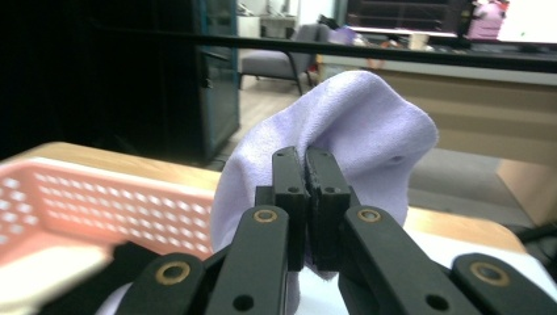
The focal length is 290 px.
Of the two, point (129, 75) and the sock near (342, 141), which one is farther back?
a) the sock near (342, 141)
b) point (129, 75)
b)
i need the depth for the basket near (99, 197)
a) 18 cm
b) 28 cm
b)
For this image, determine the depth of point (13, 168).
a) 19 cm
b) 28 cm
b)
Is point (406, 135) in excess of 5 cm from the lens?
a) No
b) Yes
b)
Which one is deeper in the image, point (266, 57) or point (418, 72)?
a) point (266, 57)
b) point (418, 72)
a)
Given 38 cm, is point (304, 302) nearer the camera than that?
a) No
b) Yes
b)
